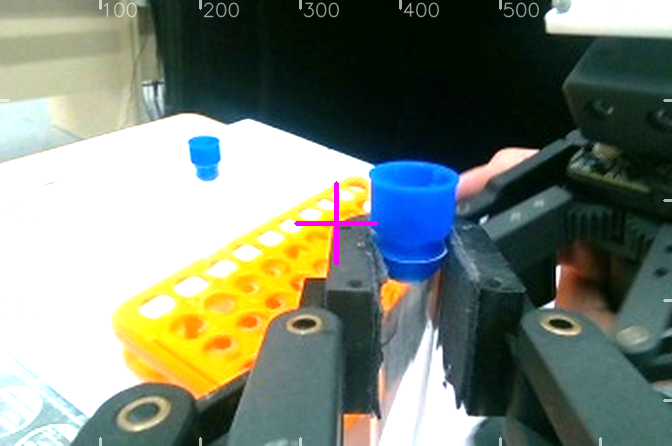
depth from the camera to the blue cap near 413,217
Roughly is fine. 90 millimeters
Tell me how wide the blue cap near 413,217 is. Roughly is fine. 17 millimeters
